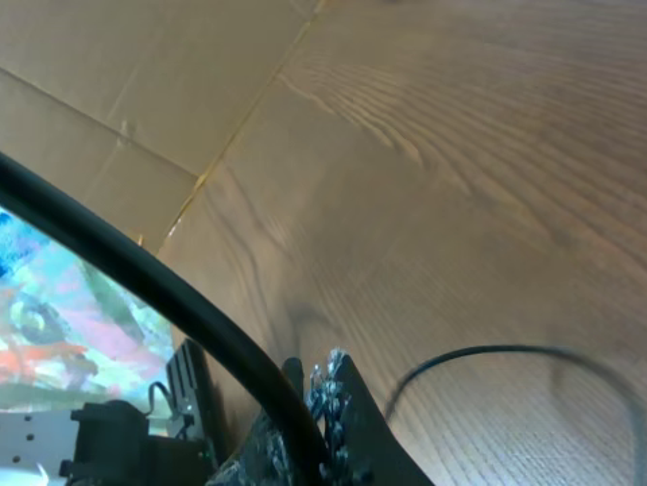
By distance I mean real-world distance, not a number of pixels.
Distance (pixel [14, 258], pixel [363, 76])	753 mm
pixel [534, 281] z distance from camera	323 mm
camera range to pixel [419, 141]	475 mm
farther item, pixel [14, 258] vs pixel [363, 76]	pixel [14, 258]
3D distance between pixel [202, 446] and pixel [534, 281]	381 mm
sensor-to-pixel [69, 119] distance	758 mm
